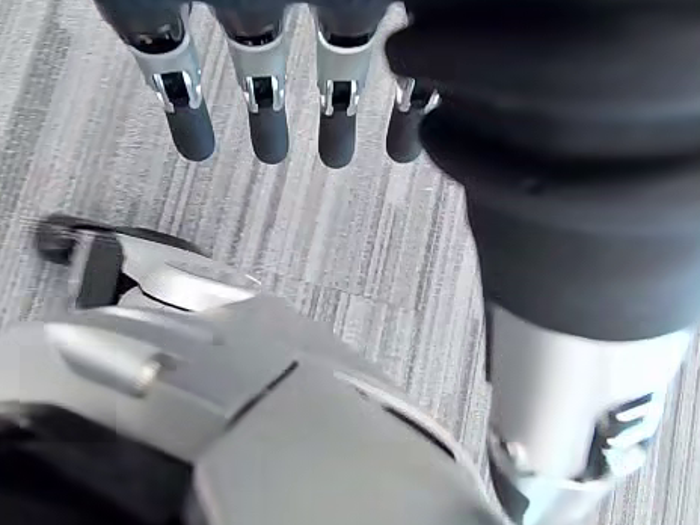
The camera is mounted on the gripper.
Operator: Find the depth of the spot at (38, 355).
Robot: Approximately 10.6 centimetres.
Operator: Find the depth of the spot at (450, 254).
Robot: Approximately 79.4 centimetres.
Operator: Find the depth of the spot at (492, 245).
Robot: Approximately 7.0 centimetres.
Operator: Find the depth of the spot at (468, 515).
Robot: Approximately 10.5 centimetres.
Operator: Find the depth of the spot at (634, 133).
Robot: Approximately 4.8 centimetres.
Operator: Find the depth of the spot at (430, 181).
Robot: Approximately 77.3 centimetres.
